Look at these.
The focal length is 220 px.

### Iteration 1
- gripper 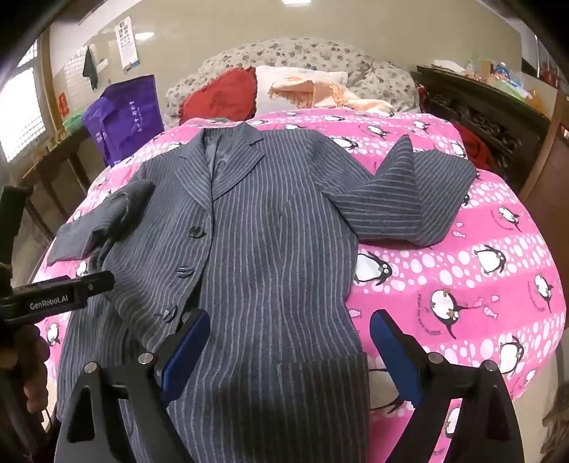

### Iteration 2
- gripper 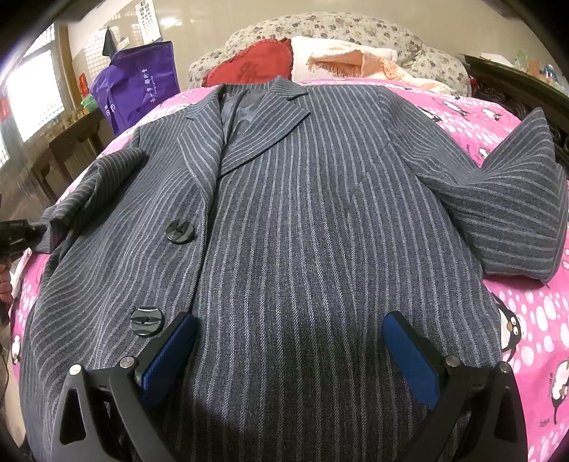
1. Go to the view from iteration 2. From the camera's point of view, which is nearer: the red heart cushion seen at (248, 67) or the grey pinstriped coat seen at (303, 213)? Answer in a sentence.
Checking the red heart cushion seen at (248, 67) against the grey pinstriped coat seen at (303, 213), the one with less depth is the grey pinstriped coat.
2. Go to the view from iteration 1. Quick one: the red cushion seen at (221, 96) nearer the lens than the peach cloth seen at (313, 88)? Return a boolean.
false
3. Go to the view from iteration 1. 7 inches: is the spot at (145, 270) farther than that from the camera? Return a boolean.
true
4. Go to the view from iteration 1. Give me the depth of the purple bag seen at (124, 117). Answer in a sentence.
The estimated depth of the purple bag seen at (124, 117) from the camera is 21.3 inches.
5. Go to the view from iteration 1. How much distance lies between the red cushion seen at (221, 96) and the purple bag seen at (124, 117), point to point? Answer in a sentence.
The direct distance between the red cushion seen at (221, 96) and the purple bag seen at (124, 117) works out to 17.2 inches.
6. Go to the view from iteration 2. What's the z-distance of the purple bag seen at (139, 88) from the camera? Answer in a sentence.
The depth of the purple bag seen at (139, 88) is 17.5 inches.
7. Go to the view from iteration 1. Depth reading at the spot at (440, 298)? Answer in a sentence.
By my estimate, the spot at (440, 298) is 8.0 inches from the camera.
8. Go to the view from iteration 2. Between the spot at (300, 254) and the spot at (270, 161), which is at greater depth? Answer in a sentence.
Between the spot at (270, 161) and the spot at (300, 254), the one that lies farther from the camera is the spot at (270, 161).
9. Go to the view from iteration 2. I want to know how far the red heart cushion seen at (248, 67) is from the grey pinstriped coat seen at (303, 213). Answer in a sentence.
Measured point to point, the red heart cushion seen at (248, 67) and the grey pinstriped coat seen at (303, 213) are 33.5 inches apart.
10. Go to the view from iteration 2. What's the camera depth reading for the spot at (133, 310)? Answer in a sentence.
In camera coordinates, the spot at (133, 310) has a depth of 4.1 inches.
